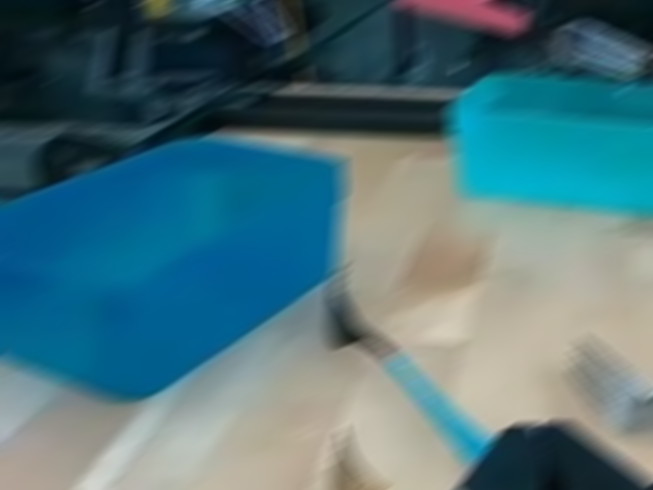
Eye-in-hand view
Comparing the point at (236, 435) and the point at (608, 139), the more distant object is the point at (608, 139).
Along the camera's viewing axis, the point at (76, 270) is 0.487 meters out.
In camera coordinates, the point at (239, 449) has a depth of 0.344 meters.
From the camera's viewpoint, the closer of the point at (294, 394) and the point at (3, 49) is the point at (294, 394).
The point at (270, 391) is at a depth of 0.383 meters.
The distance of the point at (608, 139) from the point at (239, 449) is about 0.338 meters.
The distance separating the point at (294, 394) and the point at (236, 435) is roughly 0.038 meters.
